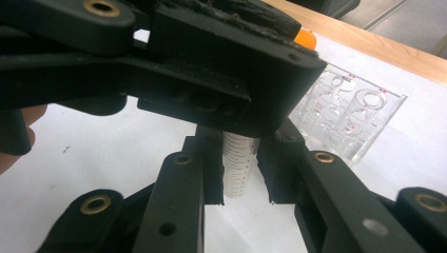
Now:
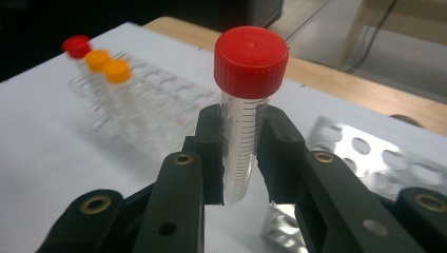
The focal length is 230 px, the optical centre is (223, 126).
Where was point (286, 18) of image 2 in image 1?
[362, 8]
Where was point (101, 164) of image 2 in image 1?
hidden
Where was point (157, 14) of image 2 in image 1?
out of view
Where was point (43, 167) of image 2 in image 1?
[148, 147]
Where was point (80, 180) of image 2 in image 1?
hidden
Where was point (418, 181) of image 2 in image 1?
out of view
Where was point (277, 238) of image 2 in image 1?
out of view
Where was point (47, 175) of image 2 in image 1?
[153, 158]
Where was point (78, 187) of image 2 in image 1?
hidden
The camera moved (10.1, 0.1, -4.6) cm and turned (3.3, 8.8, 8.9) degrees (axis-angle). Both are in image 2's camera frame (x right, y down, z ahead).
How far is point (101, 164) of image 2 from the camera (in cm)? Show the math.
Same point in image 1: hidden, so can't triangulate
Estimated depth ≈ 26.4 cm
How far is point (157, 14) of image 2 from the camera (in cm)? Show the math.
Same point in image 1: out of view, so can't triangulate
Estimated depth ≈ 114.2 cm
